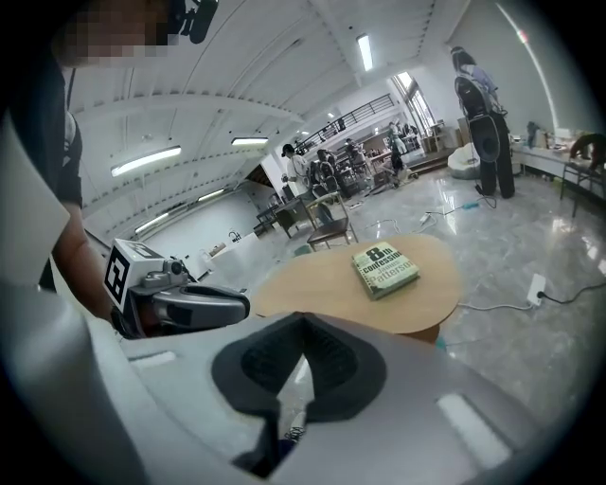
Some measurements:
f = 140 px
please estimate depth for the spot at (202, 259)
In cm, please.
The depth is 501.0 centimeters.
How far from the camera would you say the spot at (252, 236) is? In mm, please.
Somewhere near 3267 millimeters.
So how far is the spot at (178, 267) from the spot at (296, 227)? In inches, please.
It comes to 144.1 inches.
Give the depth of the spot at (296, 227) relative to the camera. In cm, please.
It's about 380.2 centimeters away.
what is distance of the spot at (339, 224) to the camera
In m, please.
Around 1.348 meters.
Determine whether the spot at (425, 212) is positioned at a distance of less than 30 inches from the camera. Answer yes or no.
No
